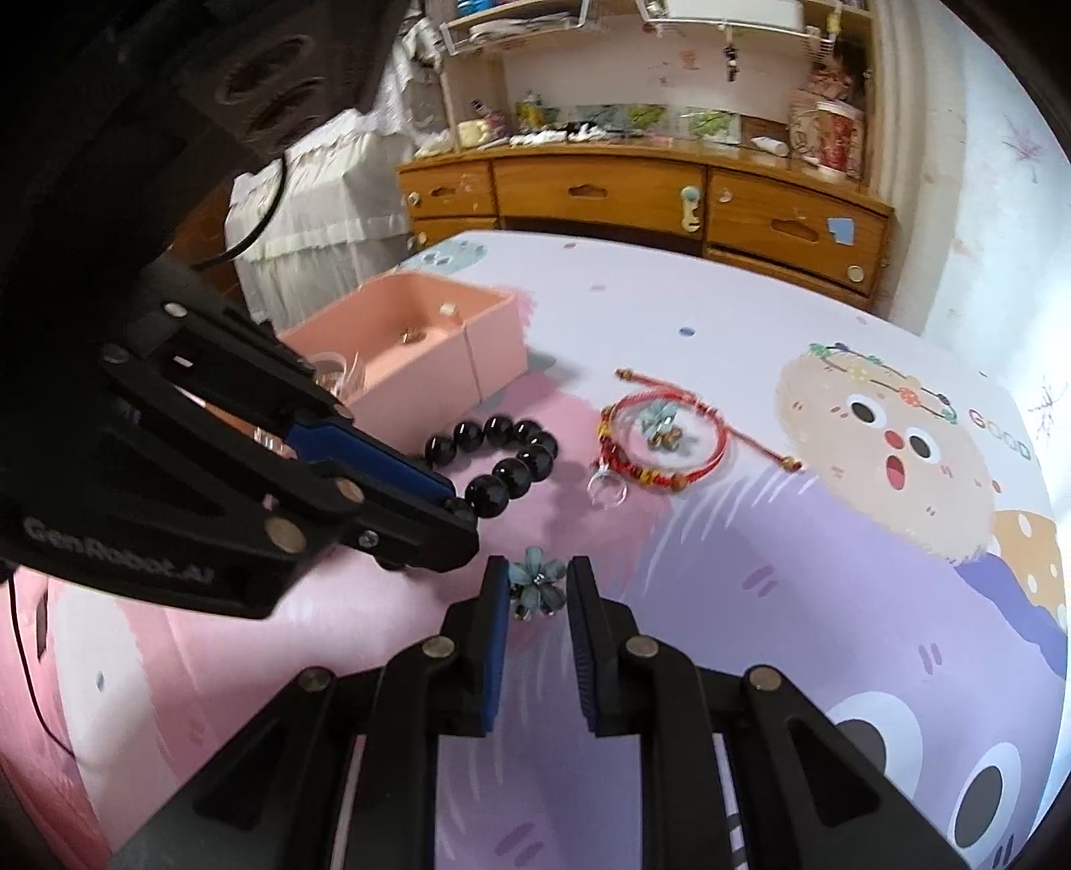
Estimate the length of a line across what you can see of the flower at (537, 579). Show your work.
Actual size ≈ 1.9 cm
Endpoints: (537, 547), (537, 609)
Size in the image = 609 - 547 = 62 px
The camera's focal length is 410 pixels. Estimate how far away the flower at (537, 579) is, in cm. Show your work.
Distance from the camera = focal length * actual size / size in the image = 410 * 1.9 / 62 = 12.6 cm
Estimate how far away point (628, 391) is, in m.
0.219
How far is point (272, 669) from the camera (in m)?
0.132
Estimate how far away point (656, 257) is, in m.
0.346
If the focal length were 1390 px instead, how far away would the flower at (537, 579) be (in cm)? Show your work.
Distance from the camera = focal length * actual size / size in the image = 1390 * 1.9 / 62 = 42.6 cm
